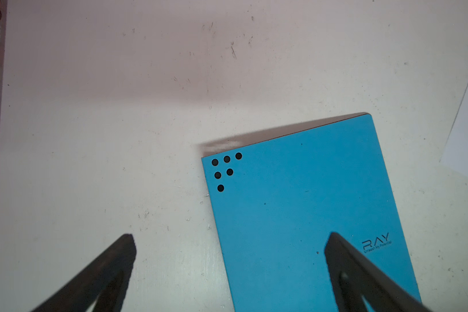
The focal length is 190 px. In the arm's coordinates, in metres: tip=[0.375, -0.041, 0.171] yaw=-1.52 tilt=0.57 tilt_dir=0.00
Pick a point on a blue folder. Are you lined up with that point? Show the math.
Blue folder: pixel (295, 187)
Where the gripper would land: (221, 196)
Offset right in the picture: about 0.091 m
Offset up in the picture: about 0.008 m
Picture right, in the arm's axes = (cos(yaw), sin(yaw)) = (cos(-1.52), sin(-1.52)) = (0.051, -0.999)
Picture up, in the arm's axes = (-sin(yaw), cos(yaw)) = (0.999, 0.051)
Move = offset right * picture right + offset up * picture up = 0.091 * (0.051, -0.999) + 0.008 * (0.999, 0.051) = (0.013, -0.091) m
New position = tip + move = (0.375, -0.041) + (0.013, -0.091) = (0.388, -0.132) m
Length of the move = sqrt(0.013^2 + (-0.091)^2) = 0.092 m
Lined up (within 0.02 m)? 0.092 >= 0.02, so no
